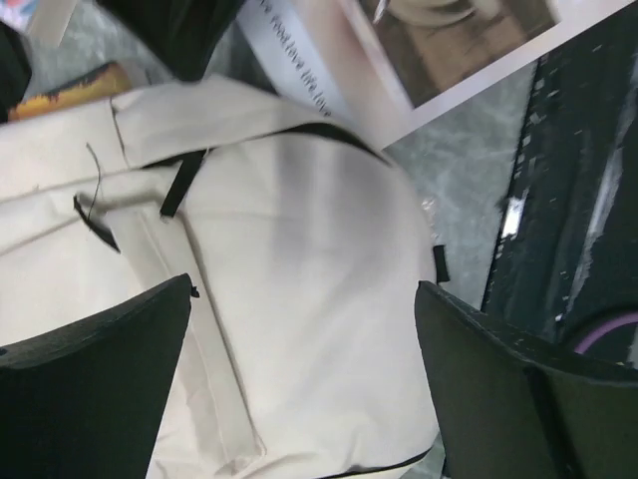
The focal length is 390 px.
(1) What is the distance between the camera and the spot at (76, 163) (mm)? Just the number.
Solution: 250
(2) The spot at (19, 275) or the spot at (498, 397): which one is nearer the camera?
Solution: spot at (498, 397)
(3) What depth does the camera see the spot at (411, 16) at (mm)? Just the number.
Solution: 229
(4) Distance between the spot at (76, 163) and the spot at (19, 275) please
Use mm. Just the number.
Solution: 94
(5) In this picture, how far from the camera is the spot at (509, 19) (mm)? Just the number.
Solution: 226
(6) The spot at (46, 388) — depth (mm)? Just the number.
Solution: 71
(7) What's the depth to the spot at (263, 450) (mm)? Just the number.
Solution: 301
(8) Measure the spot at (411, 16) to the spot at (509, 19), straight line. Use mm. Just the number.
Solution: 58
